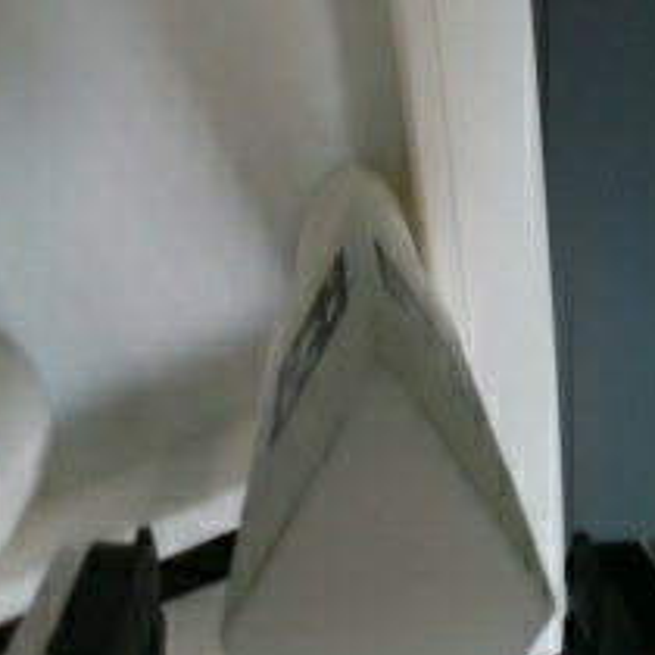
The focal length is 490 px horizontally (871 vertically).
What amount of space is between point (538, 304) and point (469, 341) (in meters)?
0.02

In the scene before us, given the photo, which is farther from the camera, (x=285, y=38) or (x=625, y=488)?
(x=625, y=488)

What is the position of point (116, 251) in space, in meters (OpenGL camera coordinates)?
(-0.062, 0.013, -0.145)

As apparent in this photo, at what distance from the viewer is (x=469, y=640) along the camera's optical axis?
65 mm

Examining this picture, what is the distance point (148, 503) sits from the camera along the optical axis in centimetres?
15.3

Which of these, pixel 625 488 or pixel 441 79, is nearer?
pixel 441 79

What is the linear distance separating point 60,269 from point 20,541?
50 millimetres

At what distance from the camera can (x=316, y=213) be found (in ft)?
0.46

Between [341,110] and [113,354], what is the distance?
80 millimetres

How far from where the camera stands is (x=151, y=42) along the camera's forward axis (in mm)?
134

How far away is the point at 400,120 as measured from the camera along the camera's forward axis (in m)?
0.14

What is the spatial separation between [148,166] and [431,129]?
8.0 cm

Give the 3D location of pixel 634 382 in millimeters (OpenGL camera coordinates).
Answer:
(98, -10, -157)

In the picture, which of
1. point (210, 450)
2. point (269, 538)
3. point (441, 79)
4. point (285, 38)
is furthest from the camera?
point (210, 450)

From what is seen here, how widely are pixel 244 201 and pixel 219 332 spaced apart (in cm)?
2.4

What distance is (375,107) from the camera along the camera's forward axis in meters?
0.14

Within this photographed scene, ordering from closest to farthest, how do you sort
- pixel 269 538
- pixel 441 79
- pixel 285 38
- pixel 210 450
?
pixel 269 538
pixel 441 79
pixel 285 38
pixel 210 450

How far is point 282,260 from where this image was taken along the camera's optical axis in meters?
0.14

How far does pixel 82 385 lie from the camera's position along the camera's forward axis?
0.500ft

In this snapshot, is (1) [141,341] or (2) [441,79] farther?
(1) [141,341]

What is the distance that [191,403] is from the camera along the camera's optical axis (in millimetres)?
154

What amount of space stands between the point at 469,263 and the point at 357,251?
0.04m

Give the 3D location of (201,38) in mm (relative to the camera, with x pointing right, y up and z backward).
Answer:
(-34, 44, -134)
